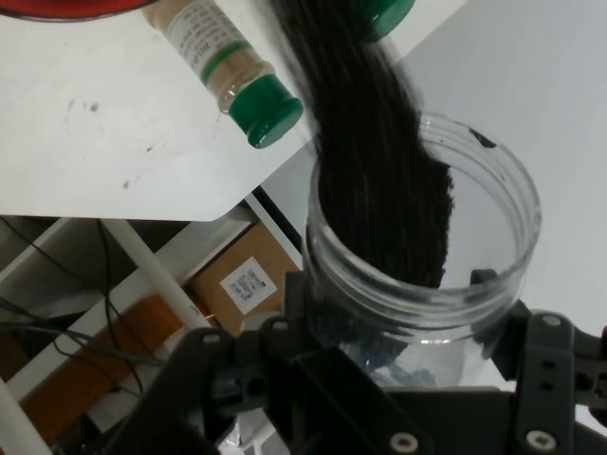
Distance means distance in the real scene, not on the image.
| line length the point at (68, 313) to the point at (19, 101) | 52 inches |
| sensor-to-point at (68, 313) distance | 60 inches |
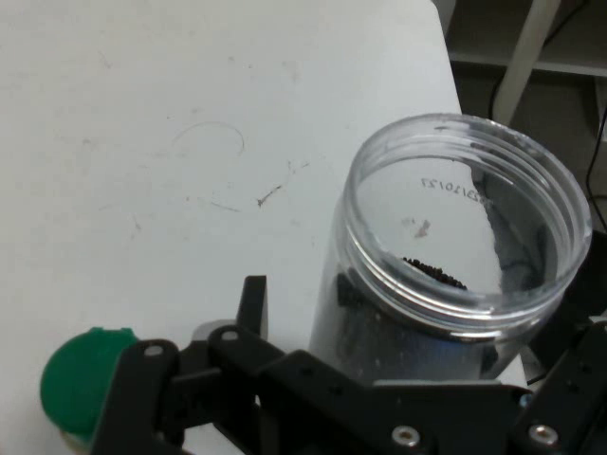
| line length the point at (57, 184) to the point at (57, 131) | 2 inches |
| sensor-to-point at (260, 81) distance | 17 inches |
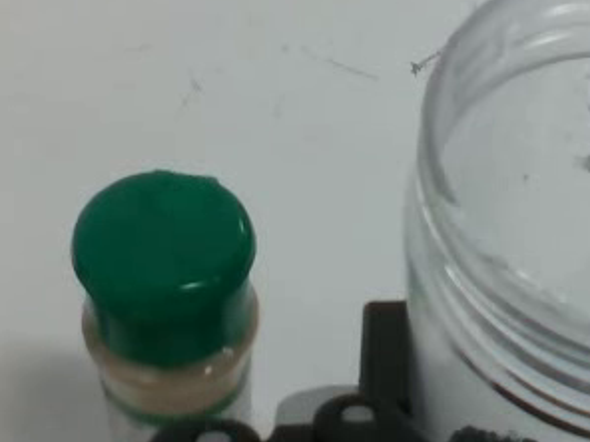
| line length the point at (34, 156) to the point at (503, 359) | 10 inches |
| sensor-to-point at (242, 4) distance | 17 inches |
